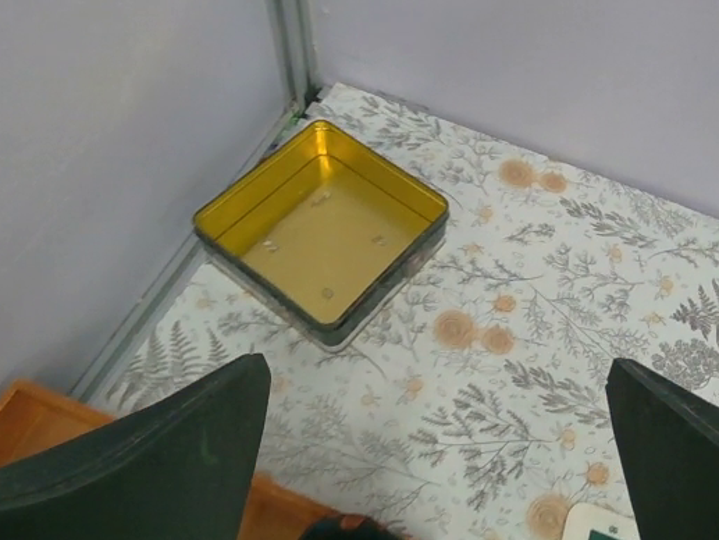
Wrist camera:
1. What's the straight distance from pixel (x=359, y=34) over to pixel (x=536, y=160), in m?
I'd say 0.231 metres.
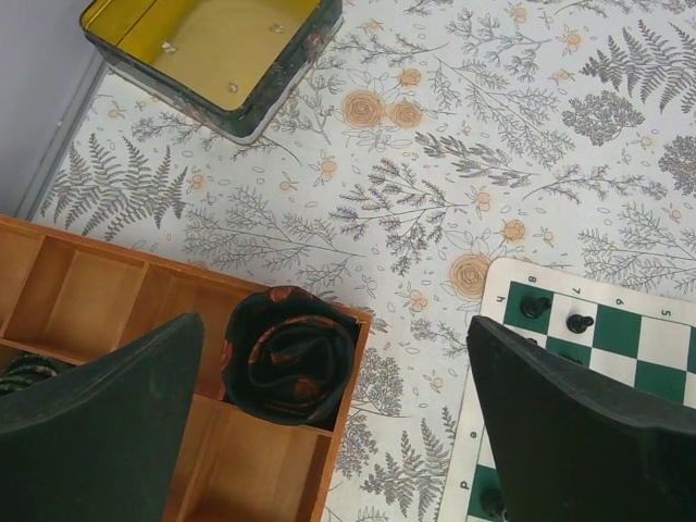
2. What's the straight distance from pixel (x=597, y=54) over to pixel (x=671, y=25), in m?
I'd say 0.084 metres.
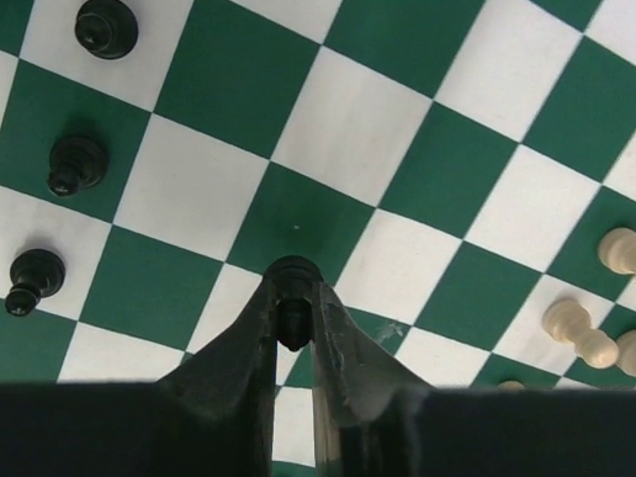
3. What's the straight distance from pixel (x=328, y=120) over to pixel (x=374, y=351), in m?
I'd say 0.086 metres.
